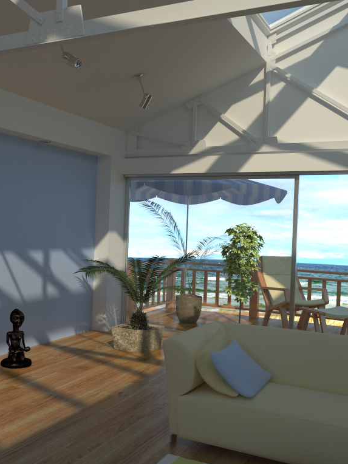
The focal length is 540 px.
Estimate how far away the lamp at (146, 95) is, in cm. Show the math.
Edges: (139, 73), (146, 108)
Physical span ~ 36.7 cm
Apparent span = sqrt((146 - 139)**2 + (108 - 73)**2) = 36 px
Distance = focal length * physical span / apparent span = 540 * 36.7 / 36 = 550.5 cm
